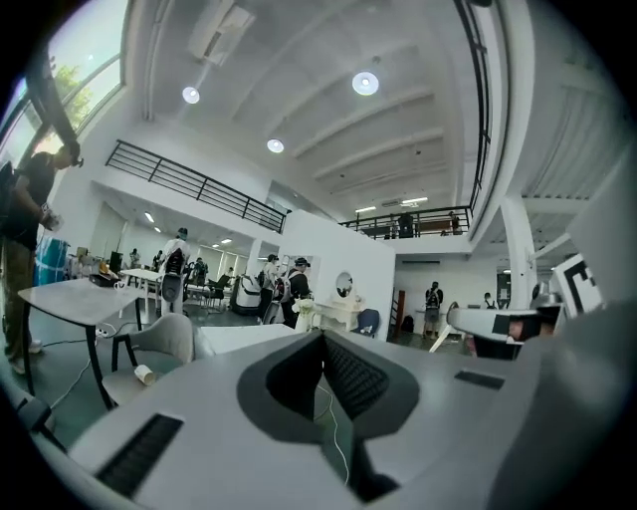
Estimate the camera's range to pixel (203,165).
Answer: 332 cm
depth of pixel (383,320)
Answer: 250 cm
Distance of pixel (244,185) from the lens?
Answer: 432 cm
